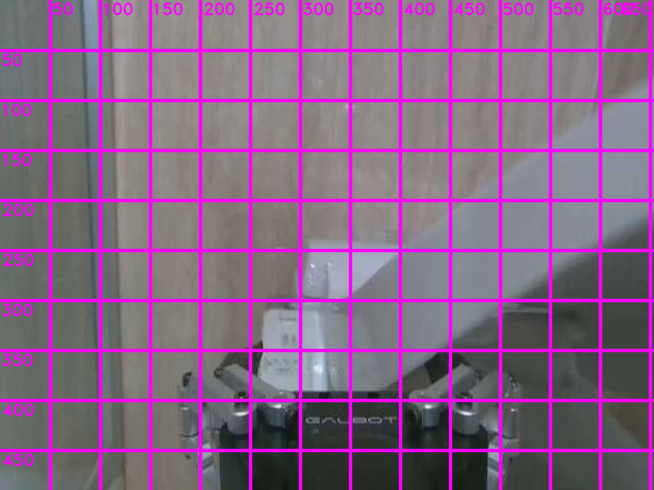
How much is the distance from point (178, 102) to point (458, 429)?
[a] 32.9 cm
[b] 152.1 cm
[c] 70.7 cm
[c]
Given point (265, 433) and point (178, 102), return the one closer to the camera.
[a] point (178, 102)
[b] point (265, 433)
[b]
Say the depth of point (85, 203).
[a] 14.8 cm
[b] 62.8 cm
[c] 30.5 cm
[b]
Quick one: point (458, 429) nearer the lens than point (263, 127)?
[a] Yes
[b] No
[a]
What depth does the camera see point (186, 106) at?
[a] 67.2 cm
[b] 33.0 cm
[a]
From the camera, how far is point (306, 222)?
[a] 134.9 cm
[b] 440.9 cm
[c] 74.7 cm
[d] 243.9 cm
[c]
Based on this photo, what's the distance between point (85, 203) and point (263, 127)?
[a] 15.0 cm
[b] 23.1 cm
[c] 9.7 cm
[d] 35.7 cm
[d]
